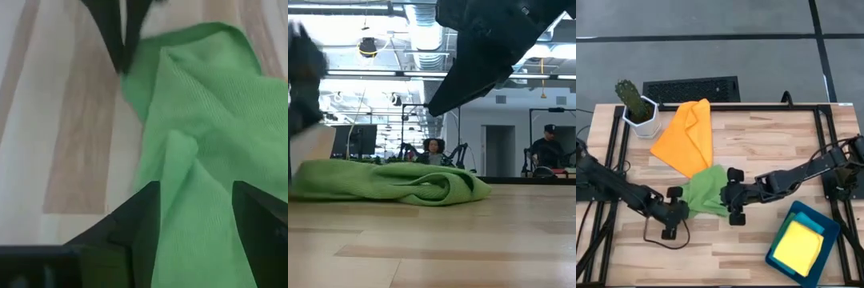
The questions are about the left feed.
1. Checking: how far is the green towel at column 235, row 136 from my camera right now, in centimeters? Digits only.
21.0
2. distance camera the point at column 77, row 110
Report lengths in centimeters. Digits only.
24.0
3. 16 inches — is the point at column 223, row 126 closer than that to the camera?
Yes
